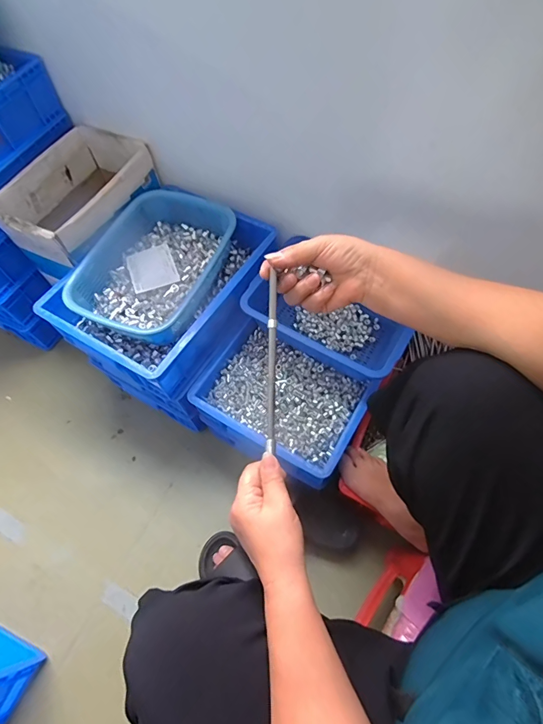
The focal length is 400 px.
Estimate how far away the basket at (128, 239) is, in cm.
80.4
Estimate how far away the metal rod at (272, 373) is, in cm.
42.4
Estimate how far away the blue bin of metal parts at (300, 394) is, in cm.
80.2
